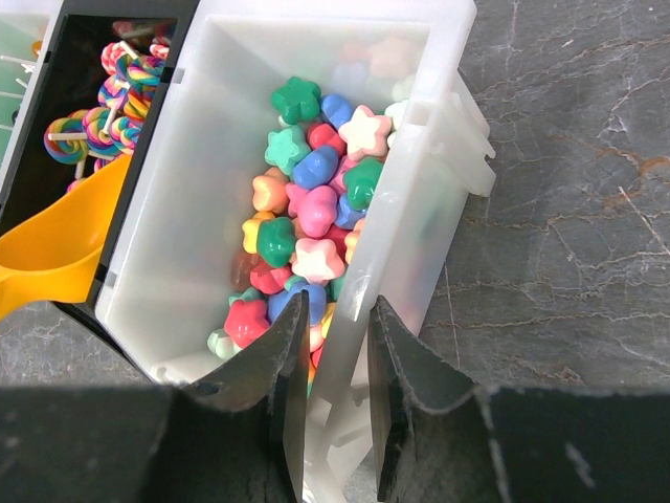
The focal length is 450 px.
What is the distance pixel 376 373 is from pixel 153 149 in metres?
0.135

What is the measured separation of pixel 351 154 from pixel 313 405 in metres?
0.109

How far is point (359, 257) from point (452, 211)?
70 mm

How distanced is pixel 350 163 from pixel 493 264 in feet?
0.248

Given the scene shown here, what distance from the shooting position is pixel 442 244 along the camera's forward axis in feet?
0.625

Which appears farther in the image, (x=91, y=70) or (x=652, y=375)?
(x=91, y=70)

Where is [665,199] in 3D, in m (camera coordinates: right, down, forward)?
(0.119, -0.019, 0.159)

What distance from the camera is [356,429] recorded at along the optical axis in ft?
0.483

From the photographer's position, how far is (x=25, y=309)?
14.82 inches

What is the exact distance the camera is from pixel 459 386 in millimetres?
75

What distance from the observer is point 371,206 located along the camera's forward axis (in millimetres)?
135

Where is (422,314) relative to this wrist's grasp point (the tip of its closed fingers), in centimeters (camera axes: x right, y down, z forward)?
(3.6, 1.0, 4.7)

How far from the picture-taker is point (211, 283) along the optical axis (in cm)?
22.5

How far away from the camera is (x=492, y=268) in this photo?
0.187 metres

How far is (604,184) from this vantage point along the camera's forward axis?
0.558ft

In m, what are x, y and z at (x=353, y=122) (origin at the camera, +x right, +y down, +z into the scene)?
(0.008, -0.056, 0.198)

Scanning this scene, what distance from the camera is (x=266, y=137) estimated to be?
0.225m

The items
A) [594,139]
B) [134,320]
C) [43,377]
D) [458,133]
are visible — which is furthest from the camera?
[43,377]

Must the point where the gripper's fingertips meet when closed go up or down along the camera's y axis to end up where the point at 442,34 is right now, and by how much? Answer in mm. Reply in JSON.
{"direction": "up", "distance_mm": 81}

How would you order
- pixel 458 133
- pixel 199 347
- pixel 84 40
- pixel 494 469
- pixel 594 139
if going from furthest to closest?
pixel 84 40 → pixel 199 347 → pixel 594 139 → pixel 458 133 → pixel 494 469

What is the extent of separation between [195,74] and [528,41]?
14.4 cm

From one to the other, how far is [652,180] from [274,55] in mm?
158

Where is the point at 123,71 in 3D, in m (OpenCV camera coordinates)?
(-0.117, -0.099, 0.251)

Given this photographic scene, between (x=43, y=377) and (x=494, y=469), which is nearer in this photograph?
(x=494, y=469)

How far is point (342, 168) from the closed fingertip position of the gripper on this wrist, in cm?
7.7

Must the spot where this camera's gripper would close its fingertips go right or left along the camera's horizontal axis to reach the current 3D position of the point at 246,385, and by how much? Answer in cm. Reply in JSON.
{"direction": "left", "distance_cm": 1.7}

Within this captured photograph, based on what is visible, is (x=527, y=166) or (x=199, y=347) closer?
(x=527, y=166)
